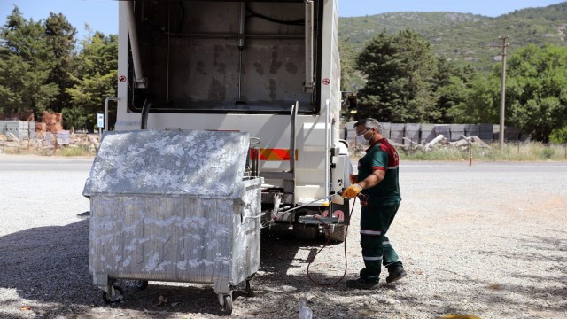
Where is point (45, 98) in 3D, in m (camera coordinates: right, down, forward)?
(-21.51, -5.49, 54.56)

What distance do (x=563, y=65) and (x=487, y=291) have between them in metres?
45.7

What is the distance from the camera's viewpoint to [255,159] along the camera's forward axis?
586cm

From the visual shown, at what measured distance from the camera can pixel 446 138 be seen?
35094 millimetres

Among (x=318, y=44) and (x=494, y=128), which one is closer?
(x=318, y=44)

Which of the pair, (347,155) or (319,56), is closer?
(319,56)

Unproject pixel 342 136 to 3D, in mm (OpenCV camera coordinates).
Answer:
(3317, -1322, 33969)

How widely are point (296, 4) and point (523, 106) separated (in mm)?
39500

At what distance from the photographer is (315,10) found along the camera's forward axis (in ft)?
20.6

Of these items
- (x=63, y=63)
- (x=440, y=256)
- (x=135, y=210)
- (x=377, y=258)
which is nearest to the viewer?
(x=135, y=210)

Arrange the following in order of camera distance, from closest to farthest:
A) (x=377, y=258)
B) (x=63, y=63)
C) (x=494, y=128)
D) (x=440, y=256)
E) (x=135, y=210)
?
(x=135, y=210), (x=377, y=258), (x=440, y=256), (x=494, y=128), (x=63, y=63)

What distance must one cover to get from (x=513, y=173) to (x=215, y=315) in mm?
18768

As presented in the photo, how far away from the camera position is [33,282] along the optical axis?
18.4 feet

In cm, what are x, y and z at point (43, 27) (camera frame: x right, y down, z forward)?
(-2344, -1287, 5900)

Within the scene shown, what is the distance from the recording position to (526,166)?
86.3 feet

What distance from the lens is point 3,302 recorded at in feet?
16.2

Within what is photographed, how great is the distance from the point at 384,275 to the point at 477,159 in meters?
25.7

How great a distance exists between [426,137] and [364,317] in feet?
109

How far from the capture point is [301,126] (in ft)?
20.5

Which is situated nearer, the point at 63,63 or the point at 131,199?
the point at 131,199

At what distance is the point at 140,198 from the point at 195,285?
4.27 ft

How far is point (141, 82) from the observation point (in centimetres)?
647

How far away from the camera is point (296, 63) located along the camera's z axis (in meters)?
7.56
